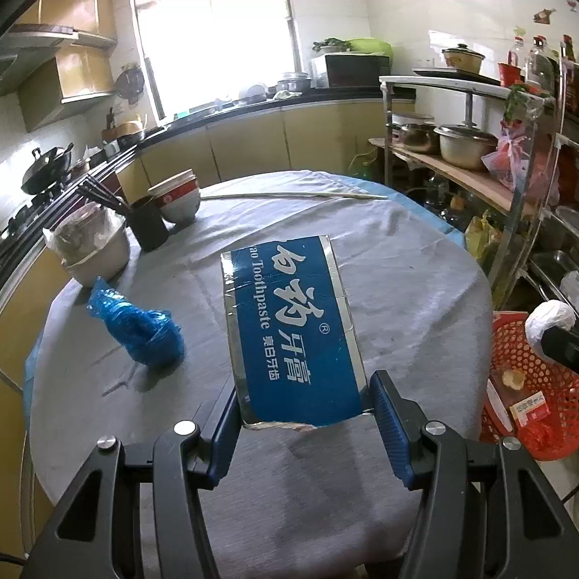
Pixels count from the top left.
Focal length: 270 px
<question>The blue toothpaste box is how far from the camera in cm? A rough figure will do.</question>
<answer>approximately 11 cm</answer>
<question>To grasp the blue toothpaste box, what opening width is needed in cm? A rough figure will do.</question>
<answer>approximately 5 cm</answer>
